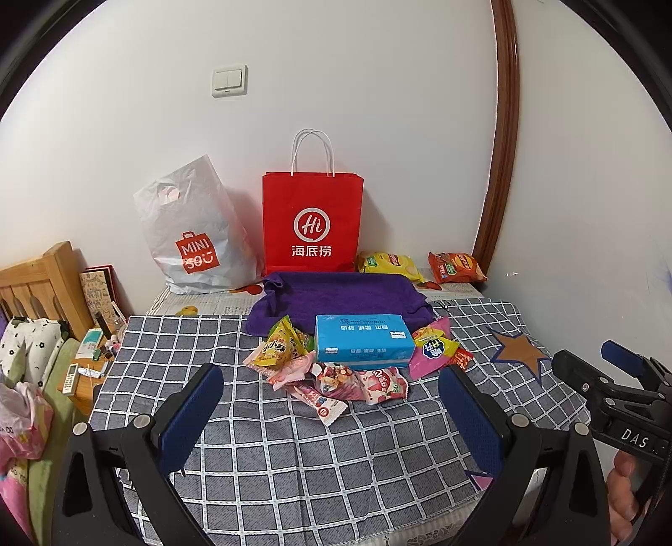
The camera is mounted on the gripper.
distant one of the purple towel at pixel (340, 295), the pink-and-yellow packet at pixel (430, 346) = the purple towel
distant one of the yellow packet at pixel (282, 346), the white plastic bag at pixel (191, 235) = the white plastic bag
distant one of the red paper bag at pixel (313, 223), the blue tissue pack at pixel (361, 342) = the red paper bag
